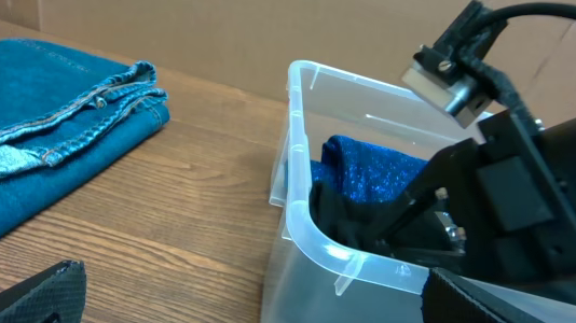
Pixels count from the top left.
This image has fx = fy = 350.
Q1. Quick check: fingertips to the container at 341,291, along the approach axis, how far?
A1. About 0.048 meters.

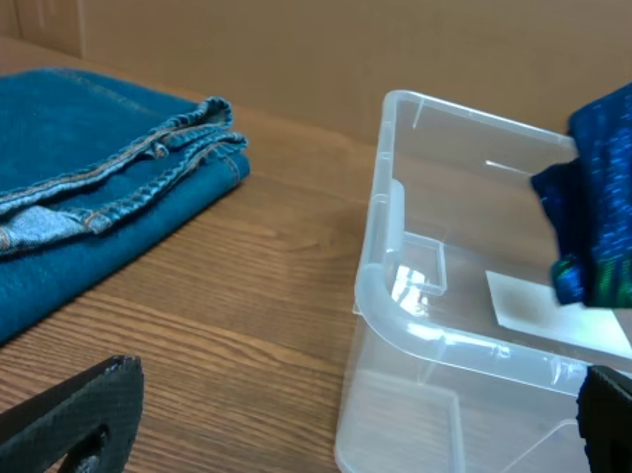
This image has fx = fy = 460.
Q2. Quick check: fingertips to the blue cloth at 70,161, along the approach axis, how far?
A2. About 0.255 meters.

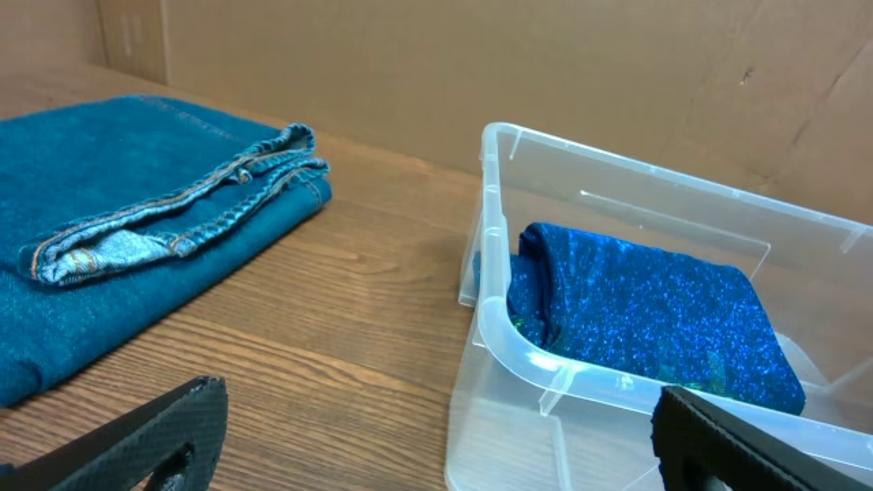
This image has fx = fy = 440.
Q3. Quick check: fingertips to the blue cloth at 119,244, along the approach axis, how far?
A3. About 0.169 meters.

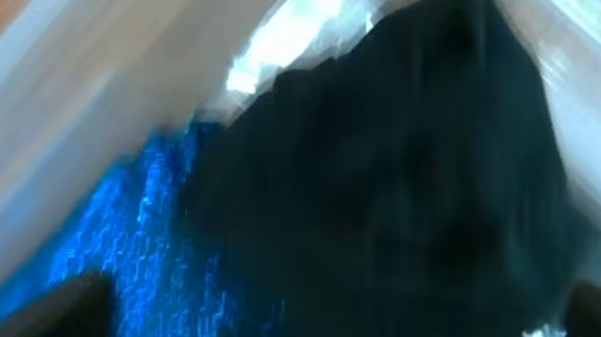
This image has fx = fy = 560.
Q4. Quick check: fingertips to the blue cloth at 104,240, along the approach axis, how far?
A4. About 0.085 meters.

